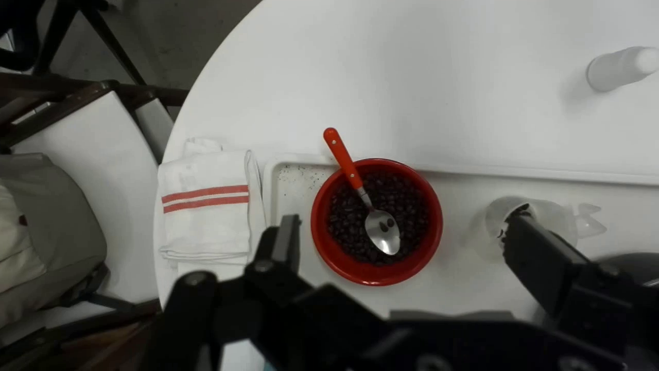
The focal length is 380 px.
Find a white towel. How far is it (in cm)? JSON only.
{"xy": [204, 183], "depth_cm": 51.4}
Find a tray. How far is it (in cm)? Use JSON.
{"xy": [465, 284], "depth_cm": 52.4}
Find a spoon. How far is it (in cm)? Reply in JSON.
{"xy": [383, 232], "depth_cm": 50.0}
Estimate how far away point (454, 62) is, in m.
0.49
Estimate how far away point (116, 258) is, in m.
0.81
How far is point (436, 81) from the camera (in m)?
0.50
